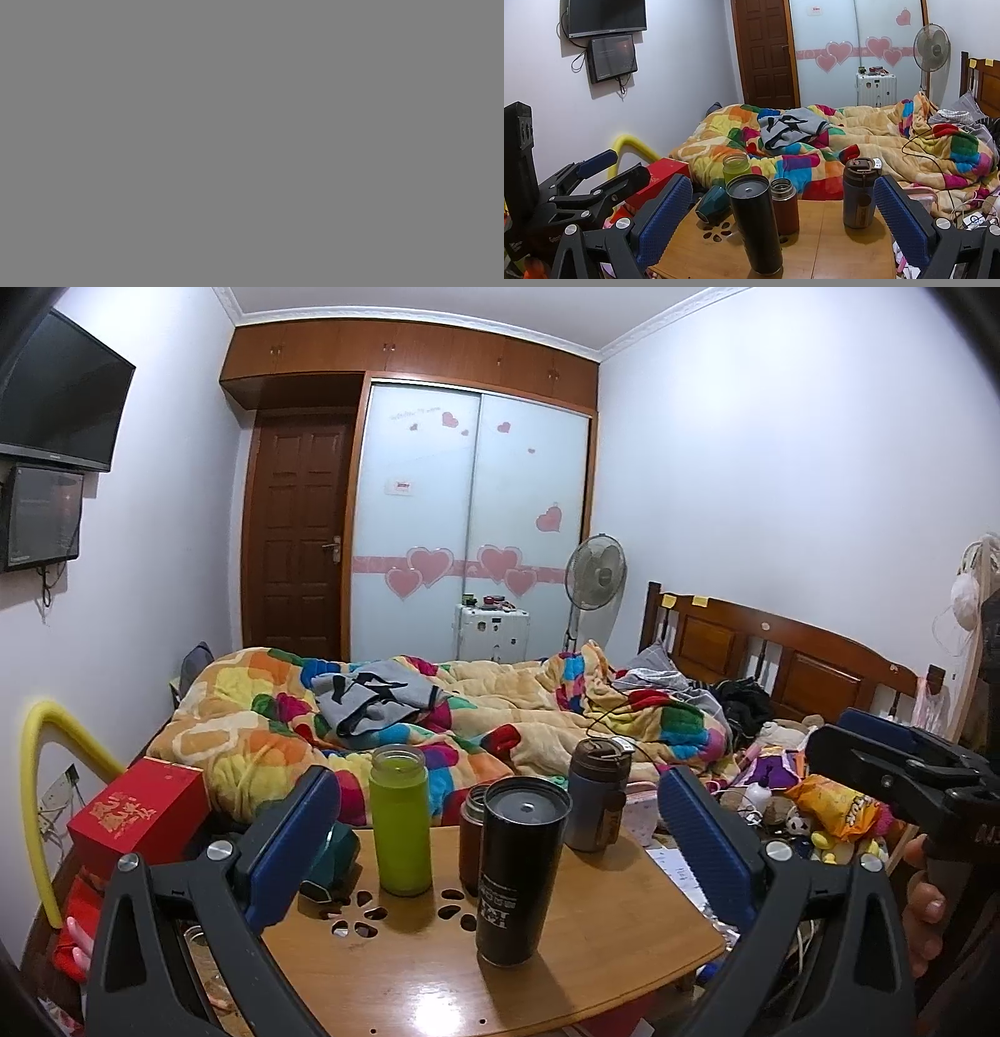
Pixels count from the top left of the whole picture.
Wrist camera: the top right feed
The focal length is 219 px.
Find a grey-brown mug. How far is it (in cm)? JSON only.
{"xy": [860, 193], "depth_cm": 39.2}
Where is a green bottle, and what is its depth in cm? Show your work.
Pixel: (735, 166)
Edge pixels: (722, 172), (750, 165)
Span in the image = sqrt((750 - 722)^2 + (172 - 165)^2) = 29 px
Actual span: about 5.9 cm
Distance = focal length * actual span / span in the image = 219 * 5.9 / 29 = 44.6 cm
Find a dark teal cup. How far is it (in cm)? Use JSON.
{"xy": [712, 205], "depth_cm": 48.5}
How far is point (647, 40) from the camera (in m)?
1.487
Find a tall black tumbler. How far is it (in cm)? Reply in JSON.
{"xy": [756, 224], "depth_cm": 28.4}
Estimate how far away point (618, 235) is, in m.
0.062
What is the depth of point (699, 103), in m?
2.255
